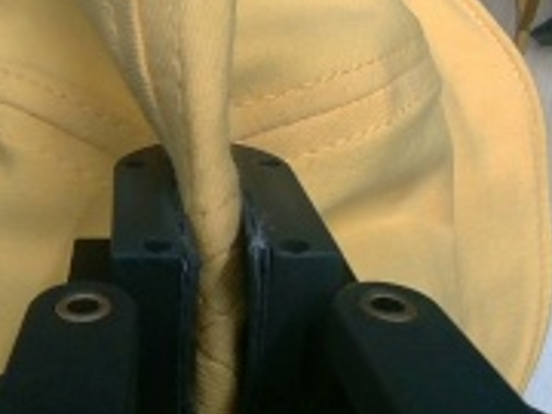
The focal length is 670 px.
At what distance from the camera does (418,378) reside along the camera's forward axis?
0.219 ft

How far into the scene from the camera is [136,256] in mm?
79

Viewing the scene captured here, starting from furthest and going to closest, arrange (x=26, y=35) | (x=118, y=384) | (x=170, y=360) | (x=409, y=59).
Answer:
(x=409, y=59)
(x=26, y=35)
(x=170, y=360)
(x=118, y=384)

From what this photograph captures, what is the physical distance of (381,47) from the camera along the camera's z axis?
14.9 cm

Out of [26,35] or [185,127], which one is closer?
[185,127]

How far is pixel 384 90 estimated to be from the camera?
148 millimetres

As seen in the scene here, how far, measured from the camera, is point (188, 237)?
0.284 ft

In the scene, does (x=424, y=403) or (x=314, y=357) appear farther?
(x=314, y=357)

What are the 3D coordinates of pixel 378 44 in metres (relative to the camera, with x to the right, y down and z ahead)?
(0.021, -0.035, 0.149)

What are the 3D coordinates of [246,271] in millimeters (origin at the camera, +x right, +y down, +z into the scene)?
(-4, 8, 87)

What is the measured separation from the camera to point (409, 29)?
0.159 meters

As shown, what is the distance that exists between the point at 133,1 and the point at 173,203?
29 millimetres

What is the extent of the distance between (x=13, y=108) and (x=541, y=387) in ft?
1.141

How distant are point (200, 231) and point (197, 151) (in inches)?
0.42

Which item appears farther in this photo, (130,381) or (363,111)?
(363,111)

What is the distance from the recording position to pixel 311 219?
0.091 m

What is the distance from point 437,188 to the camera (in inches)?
6.68

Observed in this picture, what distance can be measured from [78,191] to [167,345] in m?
0.062

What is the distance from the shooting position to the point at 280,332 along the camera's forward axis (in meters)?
0.084

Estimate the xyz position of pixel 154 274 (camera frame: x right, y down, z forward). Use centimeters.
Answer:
(-1.5, 0.8, 7.9)

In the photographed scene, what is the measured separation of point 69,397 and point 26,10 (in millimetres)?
97

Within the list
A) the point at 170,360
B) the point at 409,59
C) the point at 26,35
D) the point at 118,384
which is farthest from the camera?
the point at 409,59
